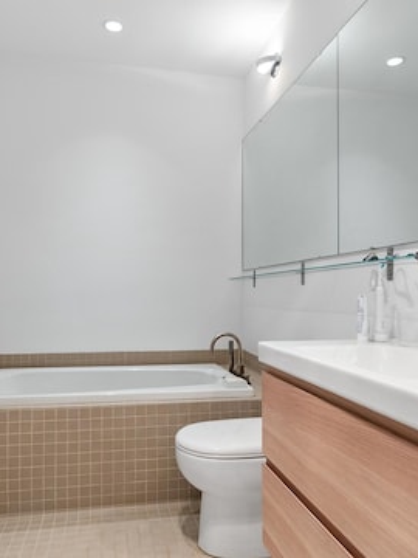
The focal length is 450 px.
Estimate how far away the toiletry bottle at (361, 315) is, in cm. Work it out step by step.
Edge pixels: (362, 294), (362, 342)
Actual size ≈ 16.2 cm
Size in pixels = 342 - 294 = 48 px
Depth = focal length · actual size / size in pixels = 450 · 16.2 / 48 = 151.9 cm
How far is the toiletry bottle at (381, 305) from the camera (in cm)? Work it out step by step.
Edge pixels: (380, 268), (379, 342)
Actual size ≈ 24.1 cm
Size in pixels = √((380 - 379)² + (342 - 268)²) = 74 px
Depth = focal length · actual size / size in pixels = 450 · 24.1 / 74 = 146.6 cm
